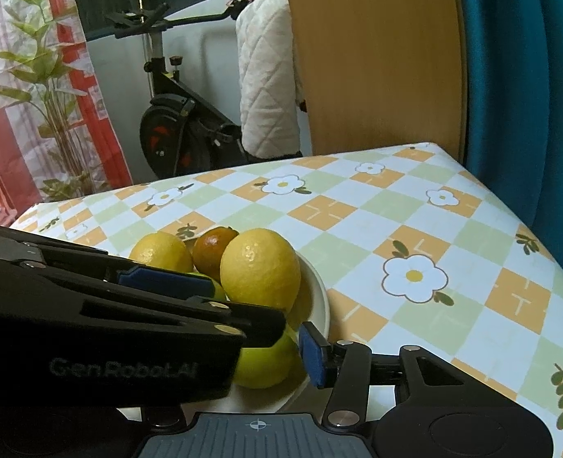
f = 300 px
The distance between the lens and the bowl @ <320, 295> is 19.5 cm.
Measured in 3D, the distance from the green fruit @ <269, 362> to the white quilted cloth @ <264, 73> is 70.8 cm.
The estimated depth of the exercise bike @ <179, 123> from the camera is 115.8 cm.
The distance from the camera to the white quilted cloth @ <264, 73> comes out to 68.8 cm.
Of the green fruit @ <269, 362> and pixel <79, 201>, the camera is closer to the green fruit @ <269, 362>.
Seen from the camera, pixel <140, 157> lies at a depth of 149.0 cm.
